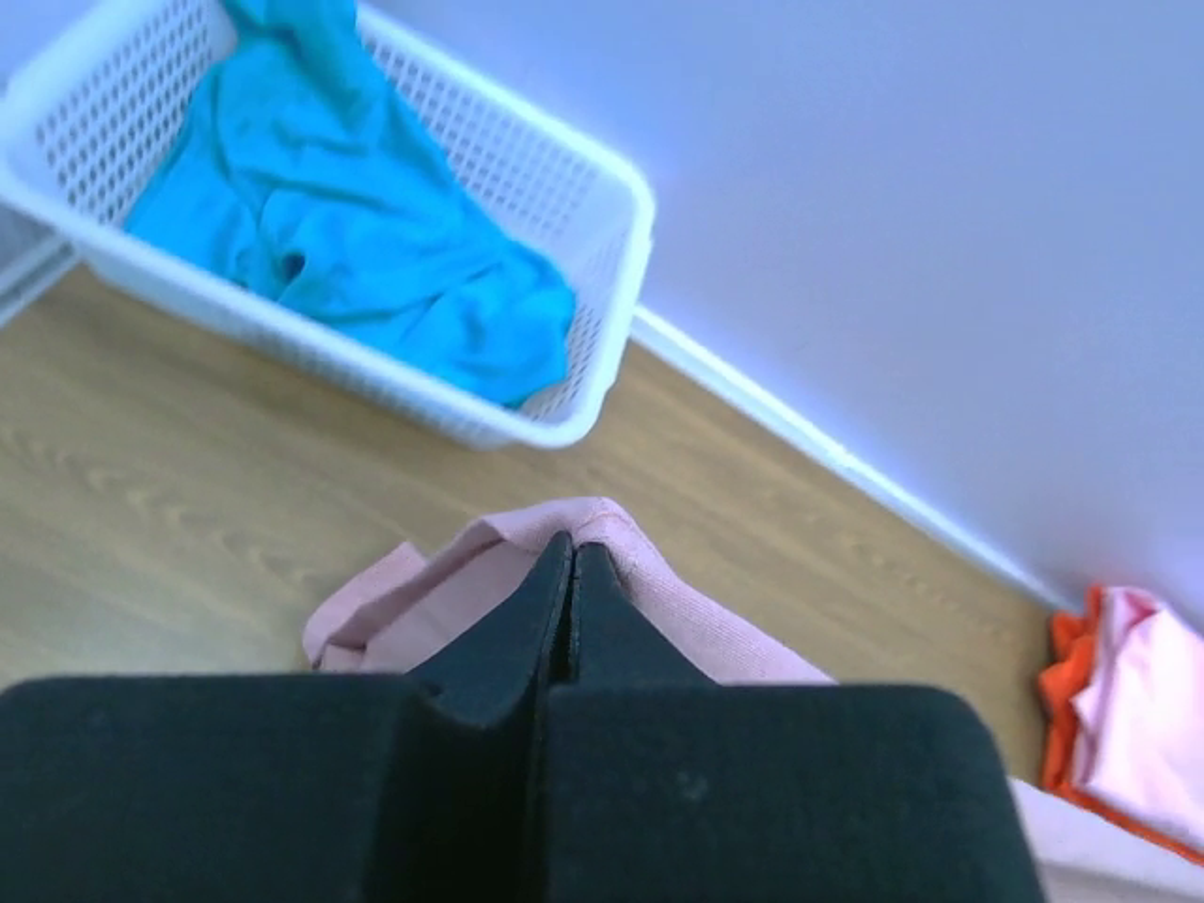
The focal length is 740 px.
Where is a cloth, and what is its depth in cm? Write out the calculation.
Position in the image: (303, 187)
Opposite edges: (194, 95), (548, 262)
Size in pixels = √((548 - 194)² + (262 - 95)²) = 391 px
Real size ≈ 26.6 cm
Distance from the camera = focal length · real size / size in pixels = 740 · 26.6 / 391 = 50.3 cm
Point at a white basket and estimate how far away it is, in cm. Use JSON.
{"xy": [95, 111], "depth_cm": 41.9}
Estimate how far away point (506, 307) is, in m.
0.517
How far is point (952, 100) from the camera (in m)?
0.440
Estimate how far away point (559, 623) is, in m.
0.101
